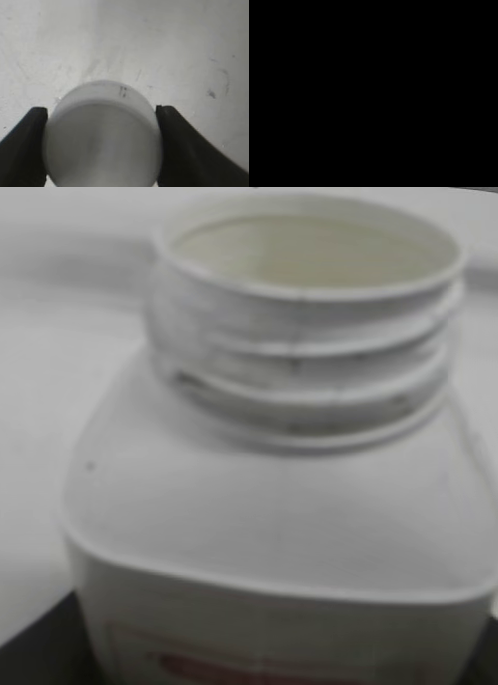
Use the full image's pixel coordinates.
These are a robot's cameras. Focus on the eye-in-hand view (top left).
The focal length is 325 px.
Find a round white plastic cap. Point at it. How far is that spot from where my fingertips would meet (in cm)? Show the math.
Where the fingertips would meet: pixel (102, 130), depth ≈ 12.1 cm
Round white plastic cap: pixel (103, 144), depth ≈ 10.3 cm
Forward = object depth - fingertip depth = 10.3 - 12.1 = -1.8 cm
Right of the fingertips ≈ 0.0 cm
Down from the fingertips ≈ 0.0 cm
Distance = √(forward² + right² + down²) = √((-1.8)² + 0.0² + 0.0²) = 1.8 cm
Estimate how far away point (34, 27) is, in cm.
19.0
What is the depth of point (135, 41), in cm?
18.4
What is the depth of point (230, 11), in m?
0.173
